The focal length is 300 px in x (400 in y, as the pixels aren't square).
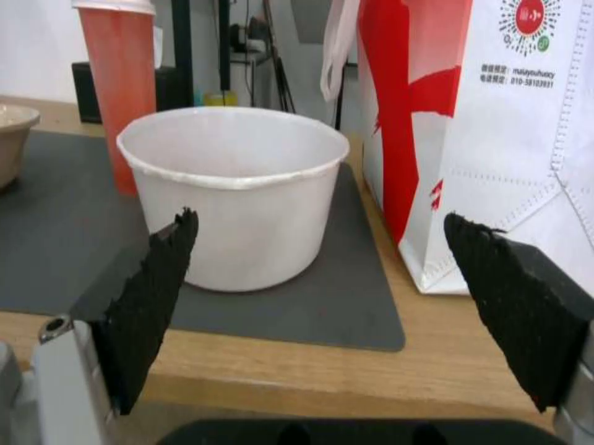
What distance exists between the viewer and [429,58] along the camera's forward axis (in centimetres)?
25.1

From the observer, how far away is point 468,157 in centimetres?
25.3

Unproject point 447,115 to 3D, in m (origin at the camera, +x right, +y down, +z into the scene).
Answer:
(0.121, -0.065, 0.243)

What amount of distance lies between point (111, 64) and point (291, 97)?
2.58 meters

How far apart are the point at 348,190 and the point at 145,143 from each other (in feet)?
0.96

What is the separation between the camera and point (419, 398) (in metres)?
0.21

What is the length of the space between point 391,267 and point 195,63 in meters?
1.03

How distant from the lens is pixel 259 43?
2226 millimetres

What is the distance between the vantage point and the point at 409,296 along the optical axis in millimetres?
293

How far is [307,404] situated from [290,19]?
2.78 metres

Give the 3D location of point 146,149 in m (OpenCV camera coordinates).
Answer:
(-0.162, -0.058, 0.321)

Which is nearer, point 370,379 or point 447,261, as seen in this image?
point 370,379

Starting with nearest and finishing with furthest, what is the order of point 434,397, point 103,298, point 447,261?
1. point 103,298
2. point 434,397
3. point 447,261

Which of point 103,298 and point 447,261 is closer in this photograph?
point 103,298

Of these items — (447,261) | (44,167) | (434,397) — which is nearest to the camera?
(434,397)

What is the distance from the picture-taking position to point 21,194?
0.40m

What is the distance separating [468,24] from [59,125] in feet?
2.57

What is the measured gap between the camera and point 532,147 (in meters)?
0.25

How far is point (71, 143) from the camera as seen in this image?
55.7cm

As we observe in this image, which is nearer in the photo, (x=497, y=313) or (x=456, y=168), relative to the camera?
(x=497, y=313)

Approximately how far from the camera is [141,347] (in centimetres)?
9.2

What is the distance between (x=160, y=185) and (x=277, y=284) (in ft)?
0.40

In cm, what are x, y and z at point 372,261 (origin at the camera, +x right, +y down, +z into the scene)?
(8.2, 3.3, 33.3)
